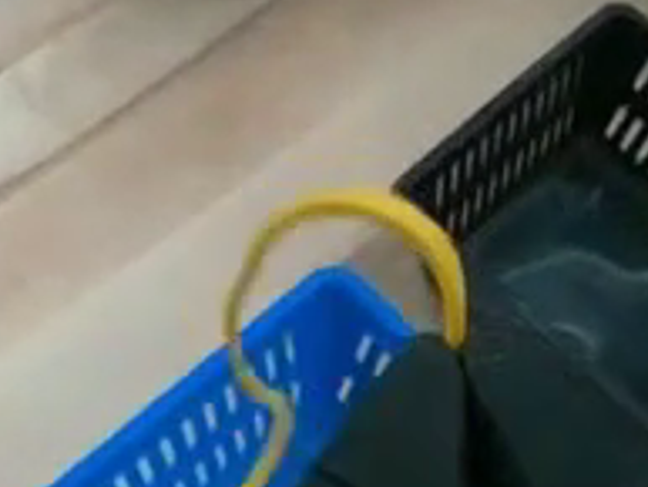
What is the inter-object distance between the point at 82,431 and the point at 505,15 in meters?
0.22

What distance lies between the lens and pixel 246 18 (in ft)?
1.31

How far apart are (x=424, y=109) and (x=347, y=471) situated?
1.047ft

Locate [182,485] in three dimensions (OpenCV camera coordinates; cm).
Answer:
(-3.7, 6.4, 29.7)

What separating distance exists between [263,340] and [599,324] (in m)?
0.12

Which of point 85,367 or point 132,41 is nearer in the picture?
point 85,367

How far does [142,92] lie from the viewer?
0.38m

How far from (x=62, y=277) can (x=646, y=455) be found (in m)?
0.29

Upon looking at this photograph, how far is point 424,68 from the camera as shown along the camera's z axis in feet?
1.29

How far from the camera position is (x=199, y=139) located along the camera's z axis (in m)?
0.37

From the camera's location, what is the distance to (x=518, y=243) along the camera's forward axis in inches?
14.20

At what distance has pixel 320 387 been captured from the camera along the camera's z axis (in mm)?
319

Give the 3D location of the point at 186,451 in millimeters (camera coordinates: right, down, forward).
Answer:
(-35, 53, 286)

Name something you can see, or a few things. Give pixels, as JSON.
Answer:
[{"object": "thin tan rubber band", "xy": [357, 219]}]

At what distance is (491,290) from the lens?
13.72 inches

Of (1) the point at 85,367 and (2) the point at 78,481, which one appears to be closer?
(2) the point at 78,481

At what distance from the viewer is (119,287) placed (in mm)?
343
